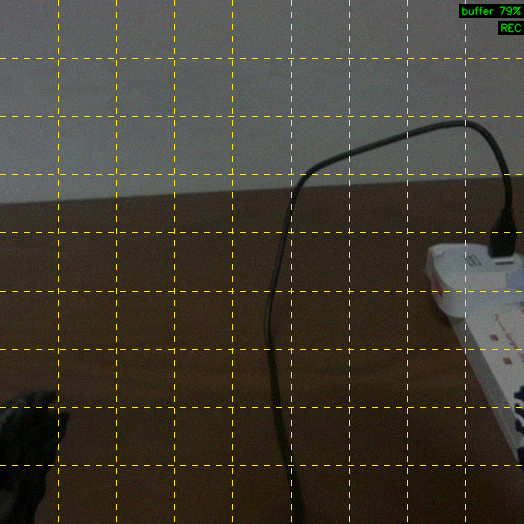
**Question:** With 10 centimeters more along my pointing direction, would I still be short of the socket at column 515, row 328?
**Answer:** yes

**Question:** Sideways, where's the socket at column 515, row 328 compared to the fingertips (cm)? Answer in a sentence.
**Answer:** The lateral offset of the socket at column 515, row 328 from the gripper fingertips is 16.0 centimeters to the right.

